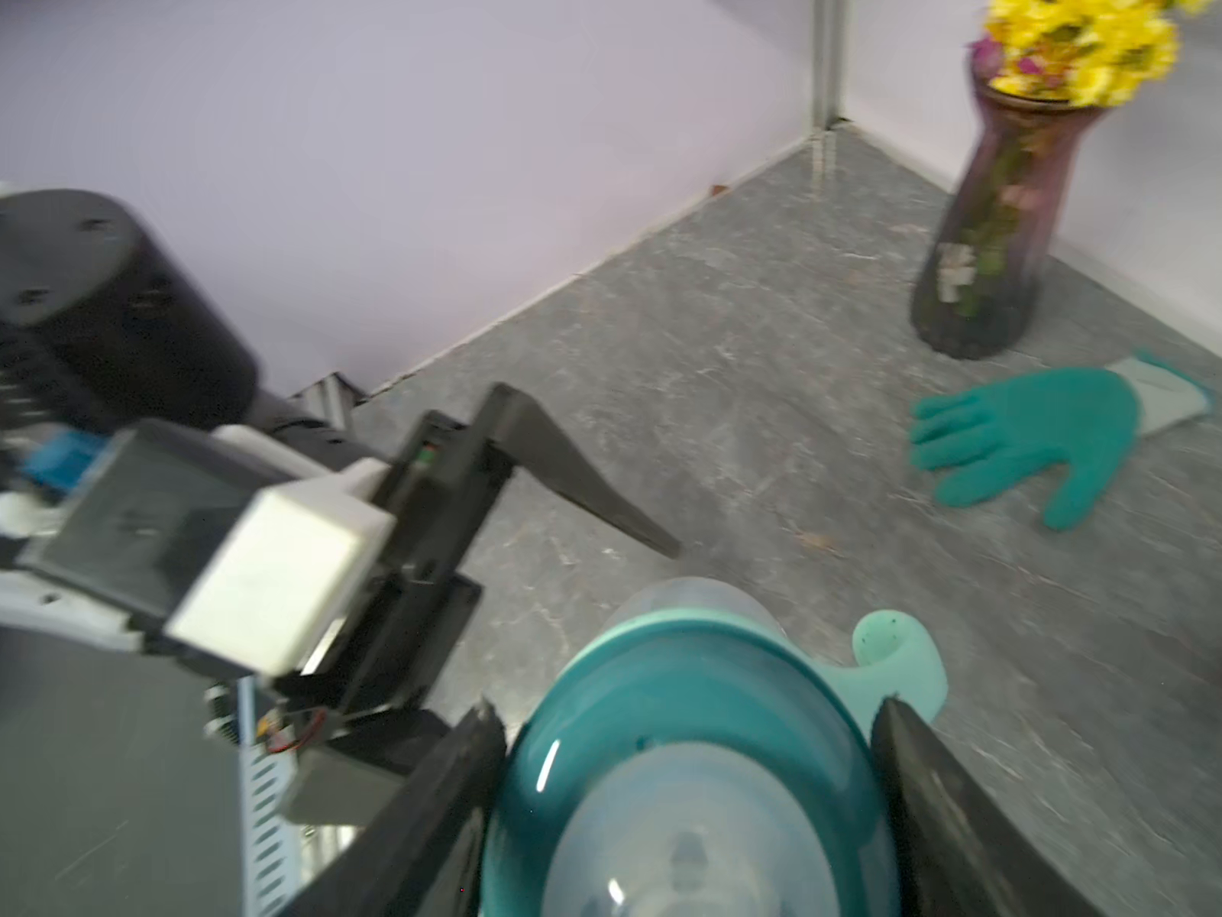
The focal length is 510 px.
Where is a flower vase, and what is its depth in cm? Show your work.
Location: (976, 291)
Edges: (963, 357), (1034, 100)
Size in pixels = sqrt((1034 - 963)^2 + (357 - 100)^2) = 267 px
True size ≈ 19.9 cm
Distance = focal length * true size / size in pixels = 510 * 19.9 / 267 = 38.0 cm
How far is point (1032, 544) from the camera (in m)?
0.378
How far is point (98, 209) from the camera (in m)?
0.150
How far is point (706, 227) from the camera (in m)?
0.628
